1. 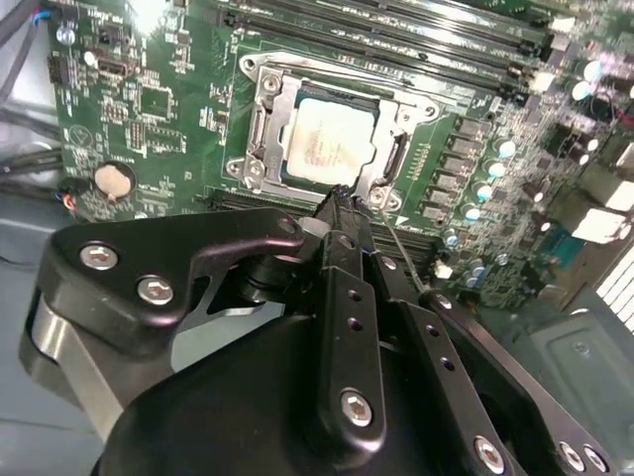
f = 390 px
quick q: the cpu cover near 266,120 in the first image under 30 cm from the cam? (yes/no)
Yes.
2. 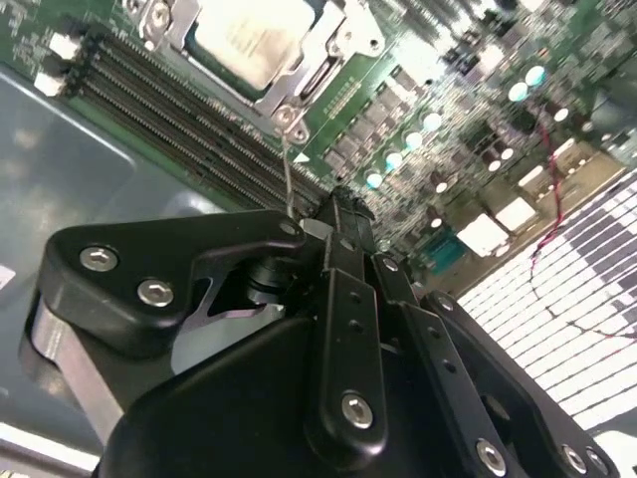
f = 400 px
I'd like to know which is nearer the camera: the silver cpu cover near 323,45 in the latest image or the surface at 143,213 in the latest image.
The silver cpu cover near 323,45 in the latest image.
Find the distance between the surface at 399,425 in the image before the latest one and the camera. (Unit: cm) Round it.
7 cm.
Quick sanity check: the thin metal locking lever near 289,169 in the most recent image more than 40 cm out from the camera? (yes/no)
No.
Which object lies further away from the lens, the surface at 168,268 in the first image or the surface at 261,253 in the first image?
The surface at 261,253 in the first image.
